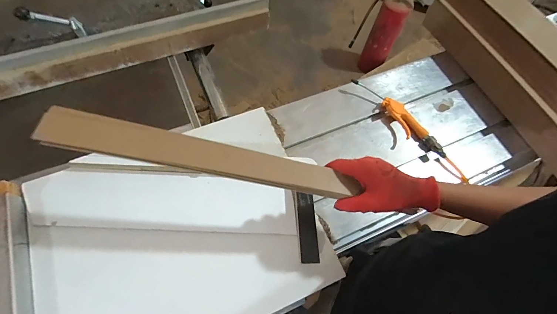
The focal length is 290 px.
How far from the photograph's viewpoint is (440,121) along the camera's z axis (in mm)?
741

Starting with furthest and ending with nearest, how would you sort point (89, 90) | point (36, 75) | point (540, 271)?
point (89, 90), point (36, 75), point (540, 271)

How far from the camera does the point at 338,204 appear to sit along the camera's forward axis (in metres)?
0.472

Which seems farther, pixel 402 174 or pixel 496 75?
pixel 496 75

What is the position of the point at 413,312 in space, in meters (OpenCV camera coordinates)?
(0.197, 0.226, 0.424)

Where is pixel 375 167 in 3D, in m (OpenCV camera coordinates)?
(0.150, 0.017, 0.452)

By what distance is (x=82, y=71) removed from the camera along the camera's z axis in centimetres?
74.0

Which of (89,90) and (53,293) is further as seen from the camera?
(89,90)

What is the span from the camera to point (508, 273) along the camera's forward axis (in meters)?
0.381

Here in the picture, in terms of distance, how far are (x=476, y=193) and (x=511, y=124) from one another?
0.439 m

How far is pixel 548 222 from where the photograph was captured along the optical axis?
354 millimetres

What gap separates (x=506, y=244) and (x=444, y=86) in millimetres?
530

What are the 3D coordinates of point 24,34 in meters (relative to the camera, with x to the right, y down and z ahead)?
(-0.668, -0.321, 0.768)

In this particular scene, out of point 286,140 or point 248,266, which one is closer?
point 248,266

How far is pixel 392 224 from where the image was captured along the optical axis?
2.026ft

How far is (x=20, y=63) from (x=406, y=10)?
1.475 metres

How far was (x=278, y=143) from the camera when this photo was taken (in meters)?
0.685

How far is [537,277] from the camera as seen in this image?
0.363 meters

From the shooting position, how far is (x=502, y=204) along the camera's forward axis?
0.405 meters

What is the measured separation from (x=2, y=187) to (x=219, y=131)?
1.395 feet

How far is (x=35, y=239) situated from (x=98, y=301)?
0.175 m

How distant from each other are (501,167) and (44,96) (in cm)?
113.9

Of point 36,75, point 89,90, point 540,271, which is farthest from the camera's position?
point 89,90
